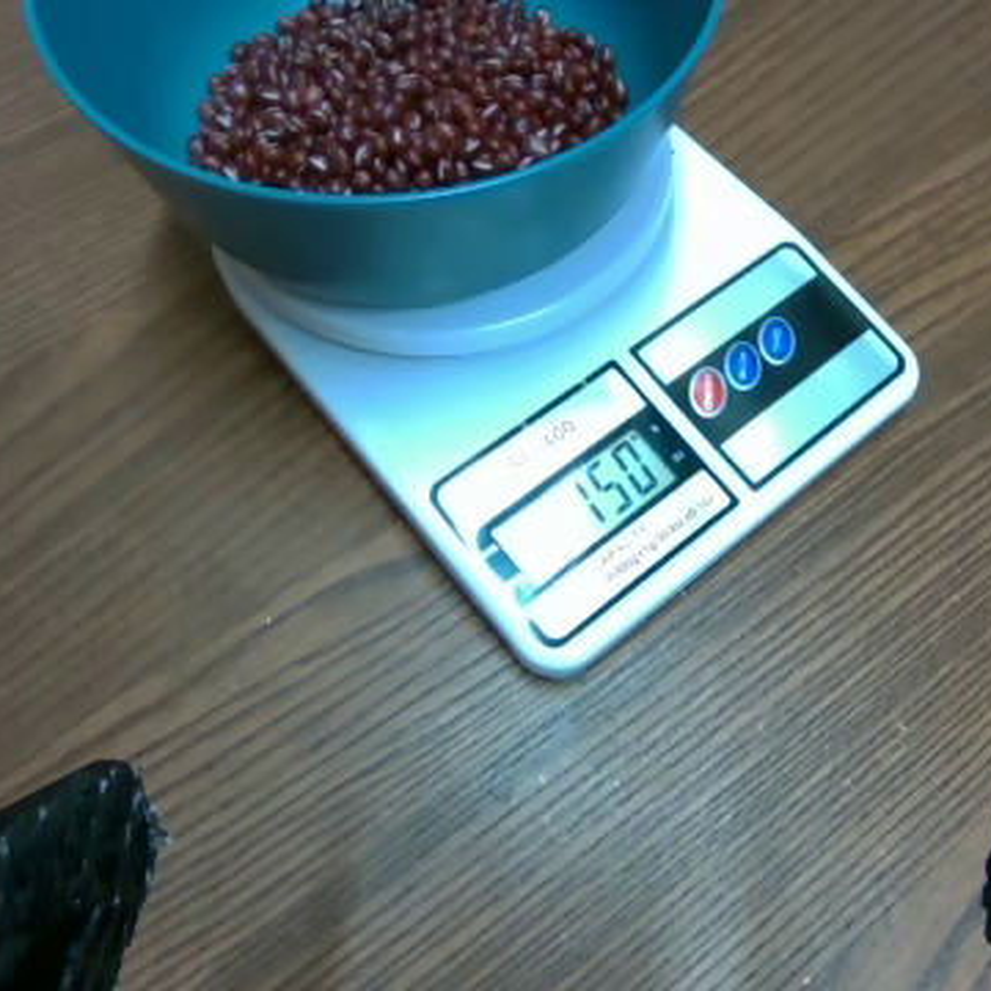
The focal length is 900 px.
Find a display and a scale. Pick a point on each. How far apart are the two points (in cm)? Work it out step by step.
Display: pixel (626, 477), depth ≈ 24.9 cm
Scale: pixel (590, 417), depth ≈ 25.4 cm
Difference in the image plane ≈ 2.0 cm
Depth difference = 25.4 - 24.9 = 0.5 cm
Total distance = √(difference in the image plane² + depth difference²) = √(2.0² + 0.5²) = 2.1 cm
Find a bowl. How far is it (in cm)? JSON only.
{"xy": [381, 249], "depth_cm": 19.7}
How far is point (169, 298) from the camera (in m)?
0.292
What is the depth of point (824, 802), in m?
0.232
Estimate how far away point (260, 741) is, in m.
0.234
